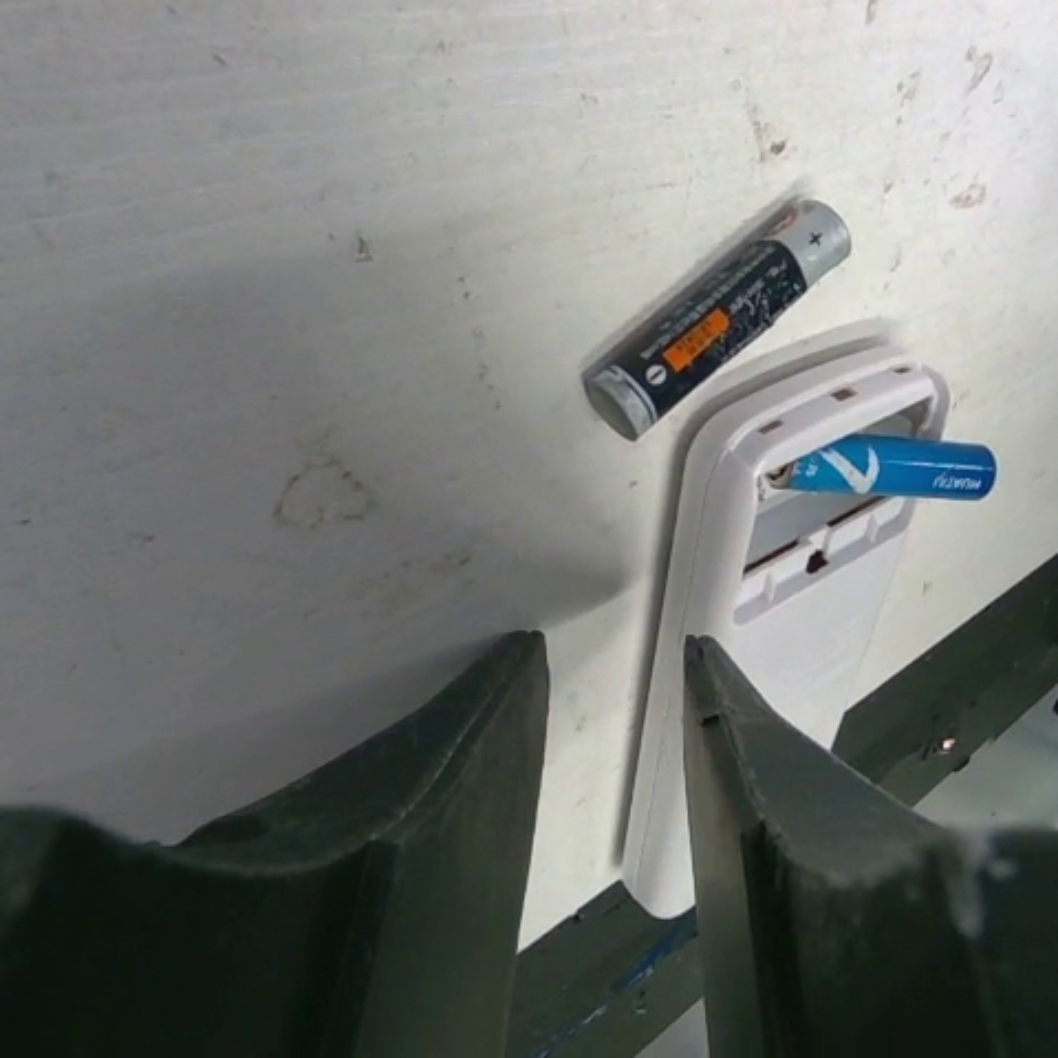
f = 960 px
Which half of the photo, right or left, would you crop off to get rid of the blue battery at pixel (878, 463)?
right
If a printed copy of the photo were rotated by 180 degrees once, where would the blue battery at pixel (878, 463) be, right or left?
left
